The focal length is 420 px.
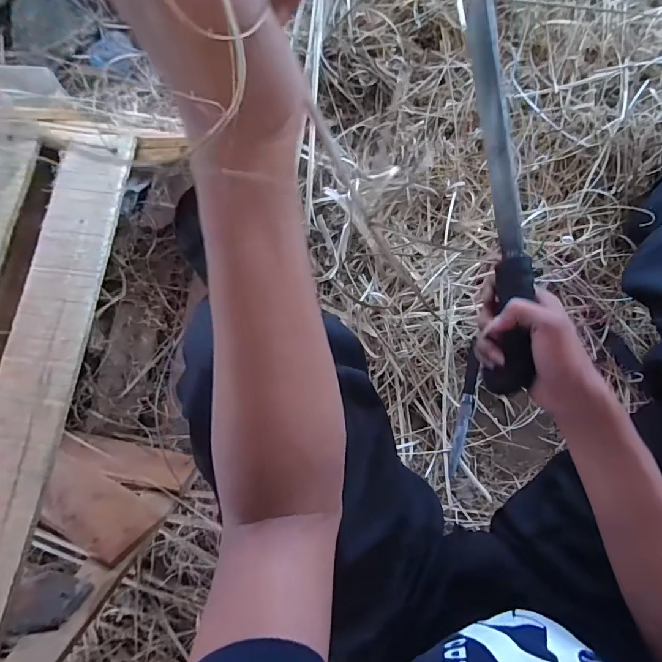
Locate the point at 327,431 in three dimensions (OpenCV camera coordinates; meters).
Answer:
(0.001, 0.062, 0.266)

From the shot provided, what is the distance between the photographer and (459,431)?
25.92 inches

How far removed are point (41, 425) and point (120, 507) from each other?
0.19m

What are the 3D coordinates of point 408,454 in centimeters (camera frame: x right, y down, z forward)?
(13.6, 20.3, 68.6)

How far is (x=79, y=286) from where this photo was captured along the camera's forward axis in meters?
0.47

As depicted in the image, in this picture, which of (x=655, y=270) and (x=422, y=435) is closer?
(x=655, y=270)

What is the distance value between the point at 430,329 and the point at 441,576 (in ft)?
1.28

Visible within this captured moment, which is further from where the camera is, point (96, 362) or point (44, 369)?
point (96, 362)

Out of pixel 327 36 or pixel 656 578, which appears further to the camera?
pixel 327 36

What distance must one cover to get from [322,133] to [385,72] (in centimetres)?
15.9

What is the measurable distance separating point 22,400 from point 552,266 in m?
0.71

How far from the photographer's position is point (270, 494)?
261 mm

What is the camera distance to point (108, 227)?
0.48 meters

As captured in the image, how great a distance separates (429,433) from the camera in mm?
692

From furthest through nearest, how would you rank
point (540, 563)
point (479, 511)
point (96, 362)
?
point (96, 362) → point (479, 511) → point (540, 563)

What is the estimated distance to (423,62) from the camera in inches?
29.30

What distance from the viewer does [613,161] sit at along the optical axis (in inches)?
24.39

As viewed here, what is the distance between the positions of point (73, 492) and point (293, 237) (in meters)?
0.58

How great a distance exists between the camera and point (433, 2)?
691 mm

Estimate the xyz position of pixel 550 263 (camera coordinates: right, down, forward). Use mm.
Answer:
(370, -113, 650)

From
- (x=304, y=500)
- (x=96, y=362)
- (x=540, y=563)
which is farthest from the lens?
(x=96, y=362)

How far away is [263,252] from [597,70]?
746mm

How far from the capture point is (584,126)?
63.2 centimetres
